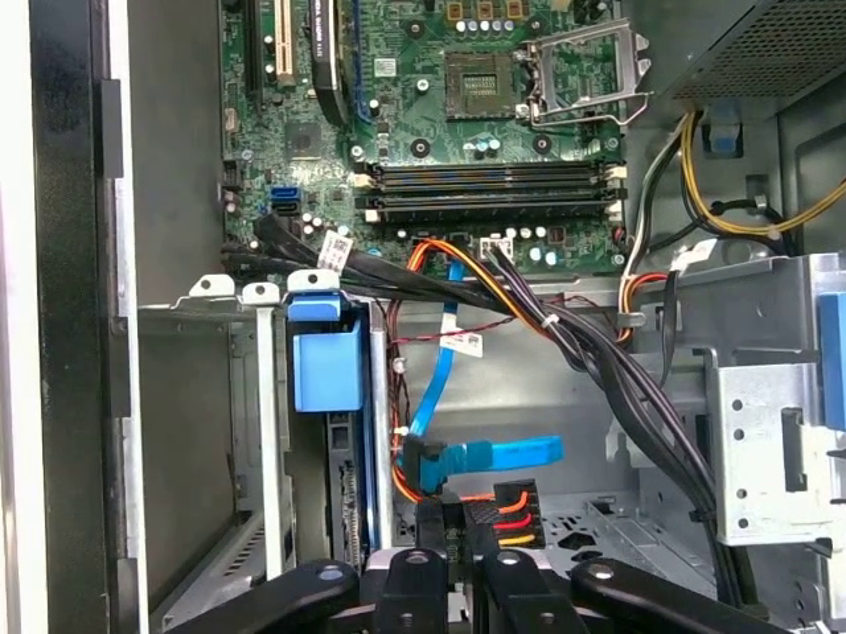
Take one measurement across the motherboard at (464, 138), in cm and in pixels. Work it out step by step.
Actual size: about 24.7 cm
Endpoints: (224, 138), (621, 138)
Apparent size = 621 - 224 = 397 px
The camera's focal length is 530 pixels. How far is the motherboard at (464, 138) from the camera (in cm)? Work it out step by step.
Depth = focal length * actual size / apparent size = 530 * 24.7 / 397 = 33.0 cm
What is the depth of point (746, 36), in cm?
23.6
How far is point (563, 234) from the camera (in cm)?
31.9
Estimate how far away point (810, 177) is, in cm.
31.9
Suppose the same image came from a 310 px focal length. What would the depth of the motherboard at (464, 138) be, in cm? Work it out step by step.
Depth = focal length * actual size / apparent size = 310 * 24.7 / 397 = 19.3 cm
